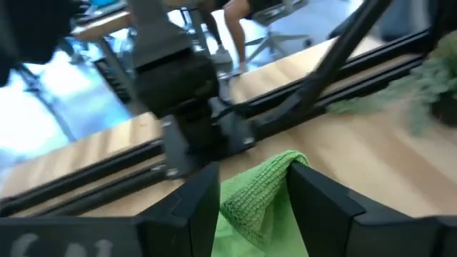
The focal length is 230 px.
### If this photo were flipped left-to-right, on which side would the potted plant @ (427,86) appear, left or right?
left

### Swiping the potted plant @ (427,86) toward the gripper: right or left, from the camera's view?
left

